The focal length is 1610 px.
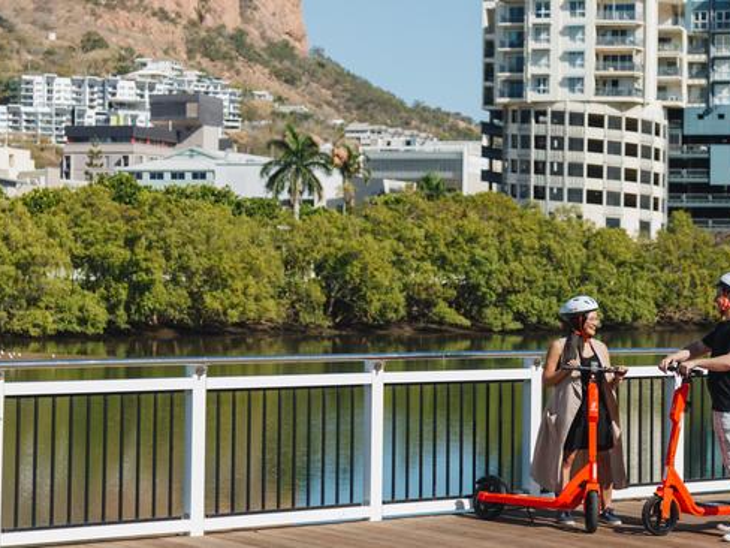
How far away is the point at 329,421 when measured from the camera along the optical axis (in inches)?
1352

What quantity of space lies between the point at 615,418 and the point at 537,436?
2.35 feet

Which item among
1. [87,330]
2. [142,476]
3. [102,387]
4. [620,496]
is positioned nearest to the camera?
[102,387]

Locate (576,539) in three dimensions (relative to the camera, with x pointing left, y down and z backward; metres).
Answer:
(-1.38, 1.73, -10.47)

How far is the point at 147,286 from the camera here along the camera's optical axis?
237 feet

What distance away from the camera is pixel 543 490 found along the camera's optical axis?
11234 mm

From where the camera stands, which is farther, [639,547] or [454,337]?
[454,337]

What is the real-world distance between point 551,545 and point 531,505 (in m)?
0.65

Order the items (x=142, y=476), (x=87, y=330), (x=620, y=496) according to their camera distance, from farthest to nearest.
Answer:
(x=87, y=330), (x=142, y=476), (x=620, y=496)

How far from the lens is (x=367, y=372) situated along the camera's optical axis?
1121 cm

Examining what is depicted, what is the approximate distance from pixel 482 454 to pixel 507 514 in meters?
17.3

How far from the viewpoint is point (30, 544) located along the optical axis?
1001cm

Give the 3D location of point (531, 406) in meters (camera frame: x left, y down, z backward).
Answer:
(-1.22, 0.97, -11.72)

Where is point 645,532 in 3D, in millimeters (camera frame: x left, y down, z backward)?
(-1881, 1731, -10743)

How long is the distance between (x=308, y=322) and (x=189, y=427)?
6598 centimetres

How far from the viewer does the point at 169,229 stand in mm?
75902

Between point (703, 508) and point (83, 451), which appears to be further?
point (83, 451)

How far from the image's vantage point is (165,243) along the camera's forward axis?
75.5 m

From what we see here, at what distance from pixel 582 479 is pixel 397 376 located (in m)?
1.52

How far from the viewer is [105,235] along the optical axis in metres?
74.9

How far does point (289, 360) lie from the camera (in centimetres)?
1096

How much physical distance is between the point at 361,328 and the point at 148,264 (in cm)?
1224
